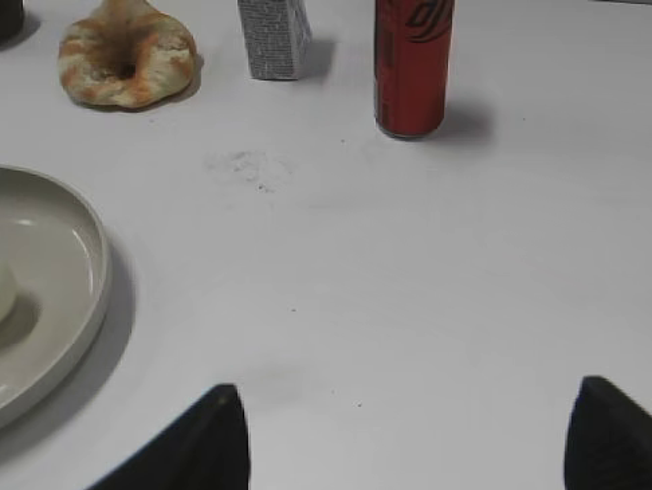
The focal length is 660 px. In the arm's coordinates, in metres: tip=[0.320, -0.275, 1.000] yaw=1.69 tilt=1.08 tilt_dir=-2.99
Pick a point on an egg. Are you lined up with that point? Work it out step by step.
Egg: at (0, 278)
Spot straight below the gripper: below the picture
Offset right in the picture ≈ -0.232 m
Offset up in the picture ≈ 0.182 m
Picture right, in the arm's axes = (cos(yaw), sin(yaw)) = (cos(1.69), sin(1.69)) = (-0.119, 0.993)
Picture up, in the arm's axes = (-sin(yaw), cos(yaw)) = (-0.993, -0.119)
Move = offset right * picture right + offset up * picture up = -0.232 * (-0.119, 0.993) + 0.182 * (-0.993, -0.119) = (-0.153, -0.252) m
Goal = tip + move = (0.320, -0.275) + (-0.153, -0.252) = (0.167, -0.527) m
Length of the move = sqrt((-0.153)^2 + (-0.252)^2) = 0.295 m
Lined up (within 0.02 m)? 0.295 >= 0.02, so no
